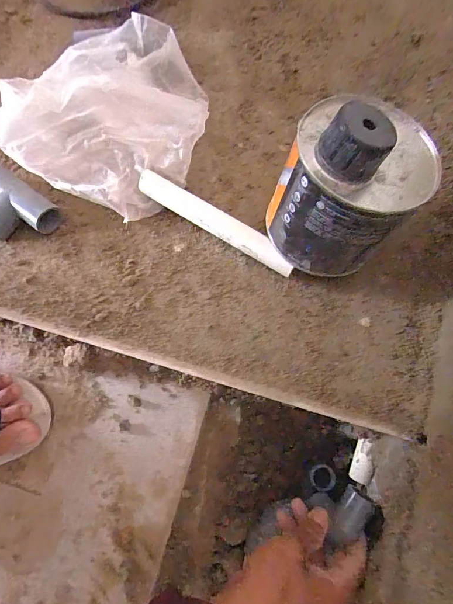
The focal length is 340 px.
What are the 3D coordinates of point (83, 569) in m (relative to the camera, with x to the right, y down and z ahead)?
(-0.149, 0.280, 0.358)

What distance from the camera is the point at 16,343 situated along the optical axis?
1.343 feet

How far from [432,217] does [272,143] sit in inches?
6.61

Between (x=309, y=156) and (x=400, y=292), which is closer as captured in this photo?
(x=309, y=156)

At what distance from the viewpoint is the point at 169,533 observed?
1.178 ft

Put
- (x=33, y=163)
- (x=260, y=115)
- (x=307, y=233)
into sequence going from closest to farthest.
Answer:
(x=307, y=233), (x=33, y=163), (x=260, y=115)

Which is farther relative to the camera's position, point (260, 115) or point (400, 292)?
point (260, 115)

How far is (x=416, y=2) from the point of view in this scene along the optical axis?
14.79 inches

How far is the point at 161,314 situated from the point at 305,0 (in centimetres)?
38.9

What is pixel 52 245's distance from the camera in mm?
330

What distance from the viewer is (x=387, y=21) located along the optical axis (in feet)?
1.216

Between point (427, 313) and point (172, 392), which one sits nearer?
point (427, 313)

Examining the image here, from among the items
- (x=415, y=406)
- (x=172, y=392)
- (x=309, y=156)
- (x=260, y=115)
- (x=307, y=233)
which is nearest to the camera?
(x=309, y=156)

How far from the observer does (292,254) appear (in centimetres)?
28.0

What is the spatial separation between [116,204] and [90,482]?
0.297m

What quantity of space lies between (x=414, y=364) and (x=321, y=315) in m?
0.086

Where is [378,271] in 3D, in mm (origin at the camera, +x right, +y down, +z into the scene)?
(137, -27, 309)

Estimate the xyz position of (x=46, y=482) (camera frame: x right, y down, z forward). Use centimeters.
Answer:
(-19.8, 19.9, 37.8)

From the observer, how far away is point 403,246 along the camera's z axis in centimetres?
31.3

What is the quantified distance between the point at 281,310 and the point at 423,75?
0.985ft

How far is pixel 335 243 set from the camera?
0.249 metres

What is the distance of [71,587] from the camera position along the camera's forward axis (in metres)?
0.356

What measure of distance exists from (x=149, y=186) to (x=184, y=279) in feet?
0.293
